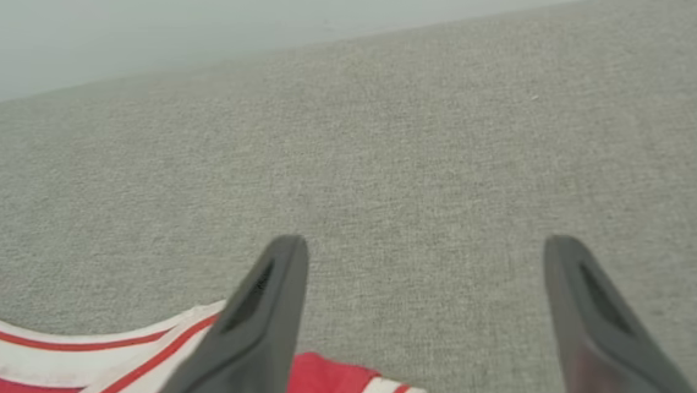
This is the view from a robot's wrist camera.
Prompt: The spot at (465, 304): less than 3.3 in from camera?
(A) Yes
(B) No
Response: B

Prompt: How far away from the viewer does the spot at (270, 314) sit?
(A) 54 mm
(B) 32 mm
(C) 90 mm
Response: C

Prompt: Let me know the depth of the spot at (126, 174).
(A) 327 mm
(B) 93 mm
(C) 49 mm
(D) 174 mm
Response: A

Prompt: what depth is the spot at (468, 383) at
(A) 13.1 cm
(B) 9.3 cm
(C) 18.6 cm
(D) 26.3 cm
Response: C

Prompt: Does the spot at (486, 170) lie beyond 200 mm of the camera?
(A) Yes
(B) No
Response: A

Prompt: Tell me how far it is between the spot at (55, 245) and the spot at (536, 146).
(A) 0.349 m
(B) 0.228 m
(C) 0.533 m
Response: B

